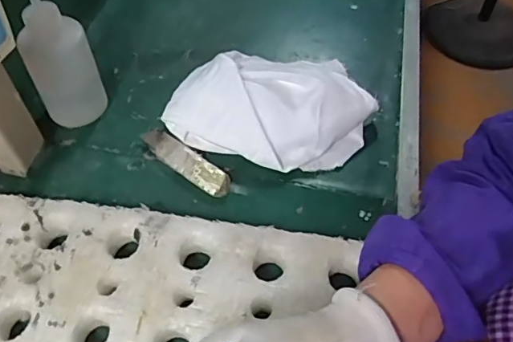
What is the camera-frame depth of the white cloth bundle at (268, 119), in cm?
51.2
